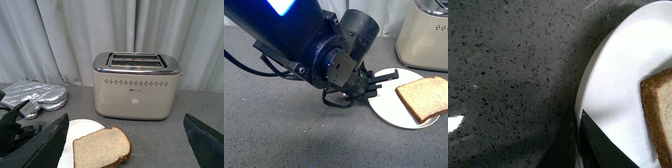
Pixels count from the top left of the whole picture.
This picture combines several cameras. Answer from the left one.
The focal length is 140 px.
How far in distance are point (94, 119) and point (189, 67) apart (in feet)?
1.50

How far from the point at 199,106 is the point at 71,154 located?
1.551 feet

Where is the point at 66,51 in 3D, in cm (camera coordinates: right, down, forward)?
(-18.5, -13.9, 56.1)

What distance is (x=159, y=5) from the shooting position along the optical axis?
49.6 cm

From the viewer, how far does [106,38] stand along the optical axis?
52.1 centimetres

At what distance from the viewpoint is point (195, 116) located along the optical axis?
474mm

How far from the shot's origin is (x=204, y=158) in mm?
81

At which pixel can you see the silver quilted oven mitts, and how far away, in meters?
(37, 94), 0.519 meters

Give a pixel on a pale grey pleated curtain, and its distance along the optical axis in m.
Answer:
(70, 32), 0.558 m

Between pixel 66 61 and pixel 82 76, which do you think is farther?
pixel 82 76

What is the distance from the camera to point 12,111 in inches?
12.51

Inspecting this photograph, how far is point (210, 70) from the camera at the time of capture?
0.58 meters

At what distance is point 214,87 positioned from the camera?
0.64m

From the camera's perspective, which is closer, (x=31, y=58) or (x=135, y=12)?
(x=135, y=12)

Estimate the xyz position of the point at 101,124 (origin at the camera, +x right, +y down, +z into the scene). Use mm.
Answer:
(-34, 123, 446)

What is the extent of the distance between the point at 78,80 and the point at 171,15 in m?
0.46

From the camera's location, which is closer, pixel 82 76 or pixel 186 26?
pixel 186 26

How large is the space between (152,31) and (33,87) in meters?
0.53

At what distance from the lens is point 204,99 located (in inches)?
22.09
